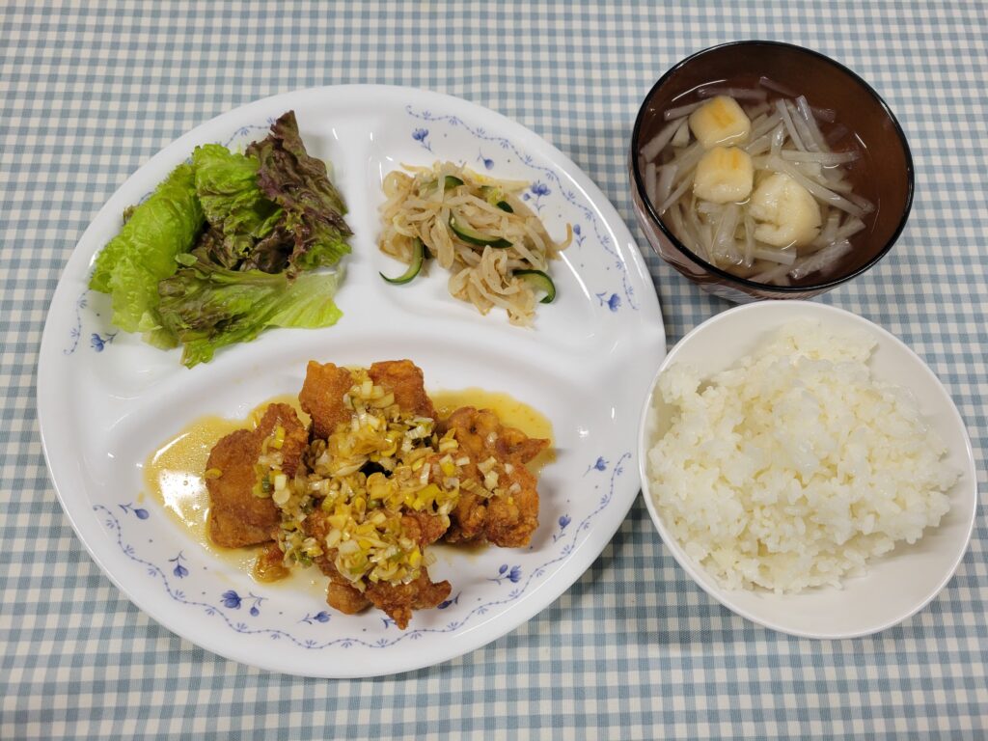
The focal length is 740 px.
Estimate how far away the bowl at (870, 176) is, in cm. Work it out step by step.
Endpoints: (628, 169), (913, 169)
Real span ≈ 12.4 cm
Apparent span = 913 - 628 = 285 px
Depth = focal length · real span / apparent span = 740 · 12.4 / 285 = 32.2 cm
